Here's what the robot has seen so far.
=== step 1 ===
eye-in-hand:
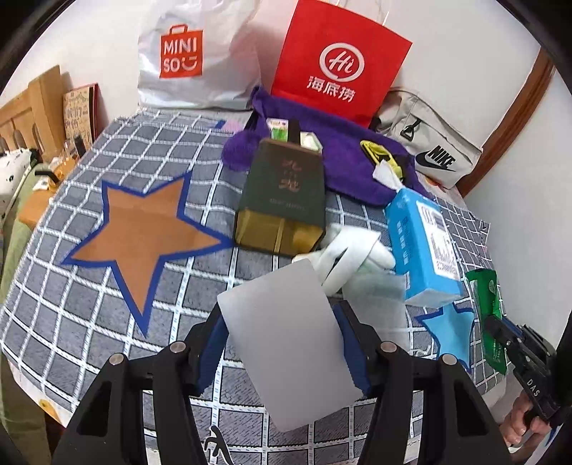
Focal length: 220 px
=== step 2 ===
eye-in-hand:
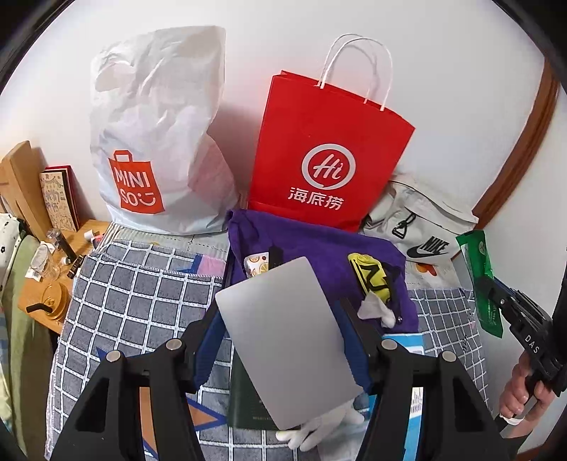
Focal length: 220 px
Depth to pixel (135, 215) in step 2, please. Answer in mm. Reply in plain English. Roughly 287 millimetres.
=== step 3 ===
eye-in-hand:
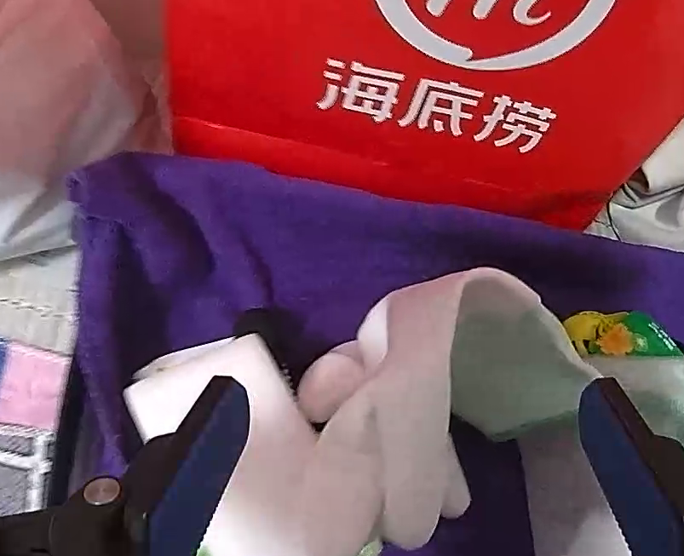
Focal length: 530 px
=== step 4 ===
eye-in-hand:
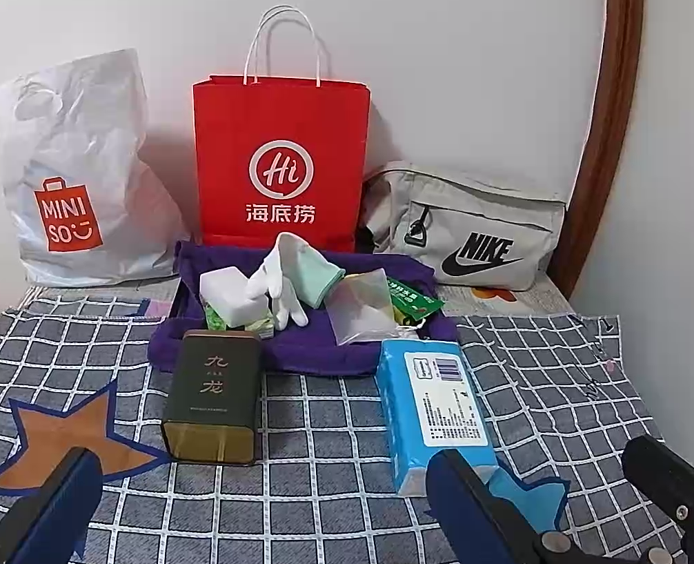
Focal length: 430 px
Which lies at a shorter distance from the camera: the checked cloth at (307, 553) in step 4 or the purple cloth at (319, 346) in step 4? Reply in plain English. It's the checked cloth.
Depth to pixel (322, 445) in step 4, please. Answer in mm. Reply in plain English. Estimated at 383 millimetres.
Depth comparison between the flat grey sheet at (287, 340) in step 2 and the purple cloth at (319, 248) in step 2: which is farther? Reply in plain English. My answer is the purple cloth.
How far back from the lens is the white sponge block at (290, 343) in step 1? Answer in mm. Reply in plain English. About 95 millimetres from the camera.
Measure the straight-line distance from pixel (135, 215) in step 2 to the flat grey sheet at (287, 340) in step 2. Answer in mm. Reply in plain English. The distance is about 314 millimetres.
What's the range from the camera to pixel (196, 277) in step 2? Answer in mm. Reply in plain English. It's roughly 322 millimetres from the lens.
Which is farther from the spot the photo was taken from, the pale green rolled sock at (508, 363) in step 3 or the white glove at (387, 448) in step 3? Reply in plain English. The pale green rolled sock, it's more distant.
